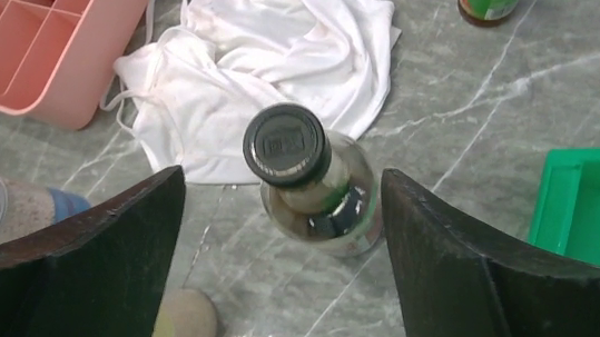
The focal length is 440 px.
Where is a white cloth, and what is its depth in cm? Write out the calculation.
Position in the image: (261, 40)
Edges: (114, 98), (390, 50)
Size in pixels = sqrt((390 - 114)**2 + (98 - 50)**2) = 280 px
Actual size ~ 29.3 cm
Distance from the camera = focal length * actual size / size in pixels = 440 * 29.3 / 280 = 46.0 cm
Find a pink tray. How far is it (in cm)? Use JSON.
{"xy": [21, 53], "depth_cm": 48.9}
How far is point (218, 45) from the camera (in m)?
0.454
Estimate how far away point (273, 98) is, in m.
0.425
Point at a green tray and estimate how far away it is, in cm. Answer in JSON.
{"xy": [588, 220], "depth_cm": 35.0}
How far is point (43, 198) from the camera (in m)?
0.350
